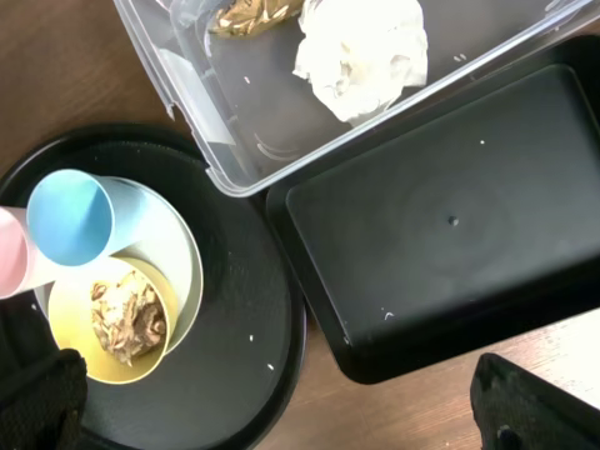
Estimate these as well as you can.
[request] The surface at (190, 285) is how far from the surface at (460, 238)?
[reply] 9.9 in
[request] Can you see a blue cup? Return a boolean.
[reply] true
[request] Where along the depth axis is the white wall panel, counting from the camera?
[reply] I don't see the white wall panel anywhere in the frame.
